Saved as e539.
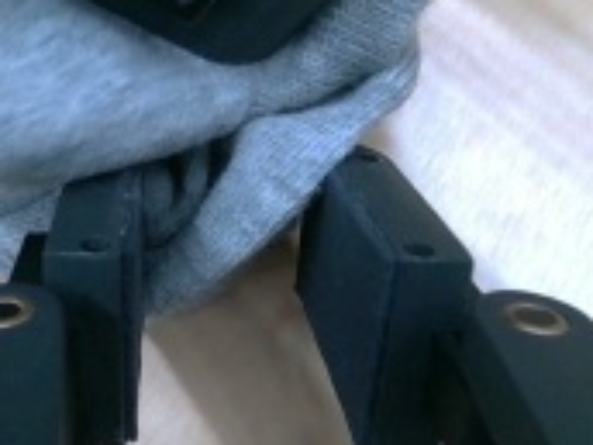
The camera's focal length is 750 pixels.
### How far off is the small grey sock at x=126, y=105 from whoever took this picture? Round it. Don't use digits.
Nine centimetres.

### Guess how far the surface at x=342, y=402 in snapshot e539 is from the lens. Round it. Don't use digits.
Eight centimetres.

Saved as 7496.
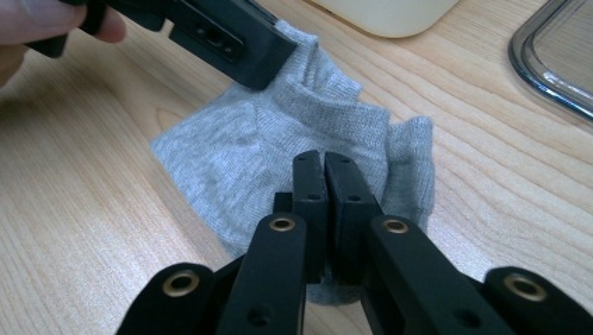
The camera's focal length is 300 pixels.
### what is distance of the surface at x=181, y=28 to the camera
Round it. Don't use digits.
Eleven centimetres.

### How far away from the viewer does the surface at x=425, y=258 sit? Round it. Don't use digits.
Six centimetres.

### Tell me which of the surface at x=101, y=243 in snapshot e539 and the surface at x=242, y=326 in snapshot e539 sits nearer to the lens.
The surface at x=101, y=243 in snapshot e539.

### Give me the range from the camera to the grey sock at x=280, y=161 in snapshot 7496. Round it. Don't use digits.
Eleven centimetres.

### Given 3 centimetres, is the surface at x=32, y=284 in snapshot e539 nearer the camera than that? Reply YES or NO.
NO.

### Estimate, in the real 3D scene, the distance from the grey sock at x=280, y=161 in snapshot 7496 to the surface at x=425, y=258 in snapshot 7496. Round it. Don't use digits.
Six centimetres.

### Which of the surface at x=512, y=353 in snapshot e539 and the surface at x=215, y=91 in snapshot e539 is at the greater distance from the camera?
The surface at x=215, y=91 in snapshot e539.

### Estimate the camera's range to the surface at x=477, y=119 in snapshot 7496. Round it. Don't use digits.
Thirteen centimetres.

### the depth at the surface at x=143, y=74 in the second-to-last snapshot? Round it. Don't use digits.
Nine centimetres.

